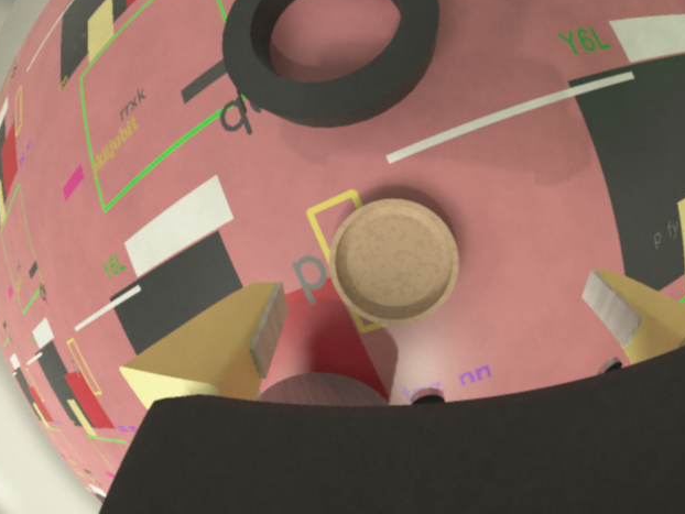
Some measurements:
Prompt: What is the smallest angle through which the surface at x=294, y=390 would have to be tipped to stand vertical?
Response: Around 0 degrees

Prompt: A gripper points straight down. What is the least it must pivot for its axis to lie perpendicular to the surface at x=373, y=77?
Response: Around 0 degrees

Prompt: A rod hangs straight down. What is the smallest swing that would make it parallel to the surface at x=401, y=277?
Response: Around 90 degrees

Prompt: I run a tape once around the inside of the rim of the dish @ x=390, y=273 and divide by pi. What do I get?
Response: Around 5.8 centimeters

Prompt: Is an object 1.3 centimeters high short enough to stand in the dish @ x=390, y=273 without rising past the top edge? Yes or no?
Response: No

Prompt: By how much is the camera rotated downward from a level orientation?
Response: Around 72 degrees

